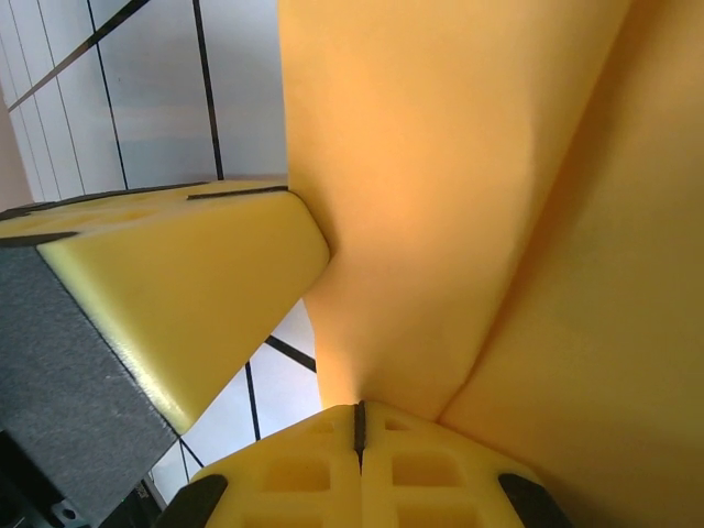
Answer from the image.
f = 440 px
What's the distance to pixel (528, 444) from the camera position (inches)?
2.7
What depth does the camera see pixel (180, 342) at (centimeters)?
6.4
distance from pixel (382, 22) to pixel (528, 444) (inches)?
2.7
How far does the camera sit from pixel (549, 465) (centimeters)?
6.7
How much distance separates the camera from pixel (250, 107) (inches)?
4.1
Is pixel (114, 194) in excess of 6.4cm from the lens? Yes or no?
yes
